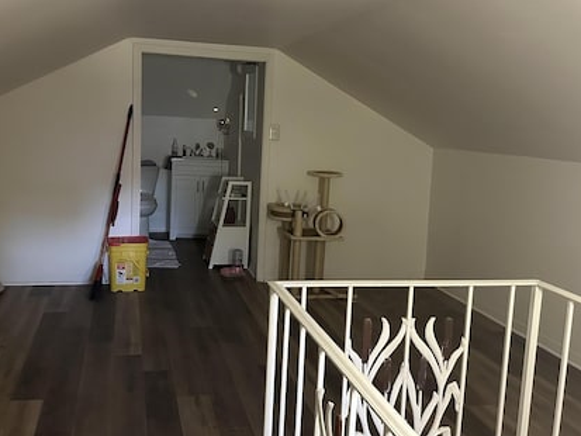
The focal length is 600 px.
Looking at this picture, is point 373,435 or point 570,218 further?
point 570,218

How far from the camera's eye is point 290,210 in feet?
15.2

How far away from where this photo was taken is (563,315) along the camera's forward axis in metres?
3.51

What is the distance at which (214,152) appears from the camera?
6.76 m

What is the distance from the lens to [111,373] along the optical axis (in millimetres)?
2980

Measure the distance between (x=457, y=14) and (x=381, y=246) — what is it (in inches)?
108

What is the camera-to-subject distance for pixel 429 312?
14.1 ft

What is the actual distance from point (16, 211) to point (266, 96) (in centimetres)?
206

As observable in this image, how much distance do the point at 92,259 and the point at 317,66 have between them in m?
2.24

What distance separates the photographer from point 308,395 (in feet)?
9.46

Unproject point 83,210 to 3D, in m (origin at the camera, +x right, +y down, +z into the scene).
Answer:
(-1.55, -0.06, 4.43)

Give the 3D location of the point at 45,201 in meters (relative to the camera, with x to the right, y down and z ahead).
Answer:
(-1.80, -0.12, 4.34)

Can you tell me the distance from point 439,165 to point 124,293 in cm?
267

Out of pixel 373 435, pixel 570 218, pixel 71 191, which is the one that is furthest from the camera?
pixel 71 191

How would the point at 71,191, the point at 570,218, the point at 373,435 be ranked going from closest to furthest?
1. the point at 373,435
2. the point at 570,218
3. the point at 71,191

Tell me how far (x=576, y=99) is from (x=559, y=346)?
5.11ft

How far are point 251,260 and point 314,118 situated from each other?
4.47 feet

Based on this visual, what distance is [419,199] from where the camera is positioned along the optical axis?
5.10 metres

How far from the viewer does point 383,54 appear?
3.52 metres

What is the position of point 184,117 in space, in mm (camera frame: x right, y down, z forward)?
(-1184, -1127, 6675)

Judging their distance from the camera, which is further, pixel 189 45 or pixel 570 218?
pixel 189 45

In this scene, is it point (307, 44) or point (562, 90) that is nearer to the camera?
point (562, 90)

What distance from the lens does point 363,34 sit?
338 centimetres
